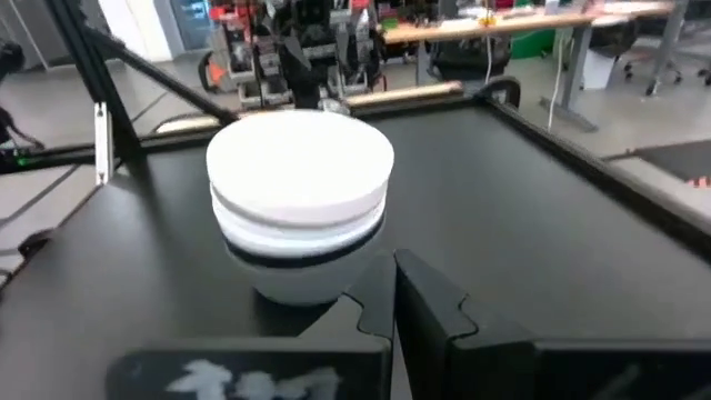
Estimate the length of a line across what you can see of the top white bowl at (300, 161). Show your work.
Physical span: about 15.7 cm
Edge pixels: (208, 168), (391, 168)
Apparent span = 391 - 208 = 183 px
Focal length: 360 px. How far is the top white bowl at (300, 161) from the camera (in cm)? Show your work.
Distance = focal length * physical span / apparent span = 360 * 15.7 / 183 = 30.9 cm
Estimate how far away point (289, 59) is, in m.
0.51
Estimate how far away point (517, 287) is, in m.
0.35
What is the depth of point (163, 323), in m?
0.36
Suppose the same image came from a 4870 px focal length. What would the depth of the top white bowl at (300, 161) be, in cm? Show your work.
Distance = focal length * physical span / apparent span = 4870 * 15.7 / 183 = 417.8 cm
